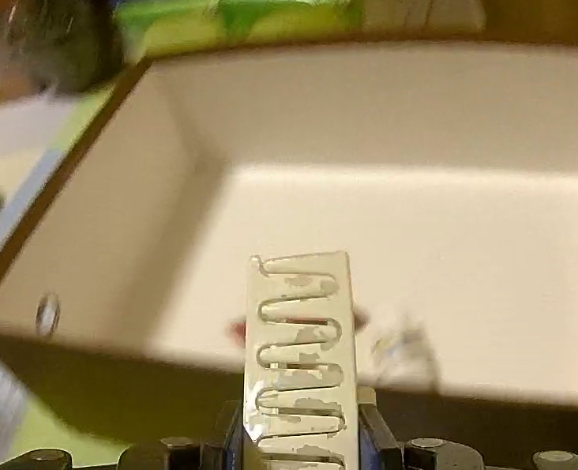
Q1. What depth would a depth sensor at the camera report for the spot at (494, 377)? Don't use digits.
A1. thirty centimetres

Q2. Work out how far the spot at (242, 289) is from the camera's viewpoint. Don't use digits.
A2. thirty-eight centimetres

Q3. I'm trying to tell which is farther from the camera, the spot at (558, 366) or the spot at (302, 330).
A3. the spot at (558, 366)

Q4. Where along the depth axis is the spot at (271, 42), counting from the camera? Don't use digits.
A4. thirty-eight centimetres

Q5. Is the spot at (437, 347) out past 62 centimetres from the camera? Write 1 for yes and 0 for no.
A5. 0

